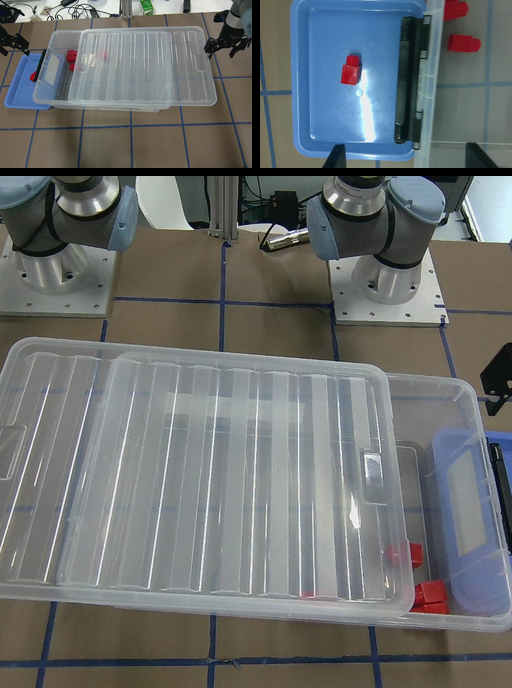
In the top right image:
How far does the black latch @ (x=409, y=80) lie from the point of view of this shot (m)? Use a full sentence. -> The z-distance from the camera to the black latch @ (x=409, y=80) is 0.265 m.
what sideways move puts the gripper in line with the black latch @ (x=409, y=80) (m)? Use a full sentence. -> Relative to the jaws, the side-to-side position of the black latch @ (x=409, y=80) is 0.014 m to the right.
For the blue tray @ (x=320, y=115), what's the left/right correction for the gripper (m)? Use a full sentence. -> The lateral offset of the blue tray @ (x=320, y=115) from the gripper fingertips is 0.162 m to the left.
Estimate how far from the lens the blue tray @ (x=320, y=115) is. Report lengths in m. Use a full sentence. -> The distance between the lens and the blue tray @ (x=320, y=115) is 0.422 m.
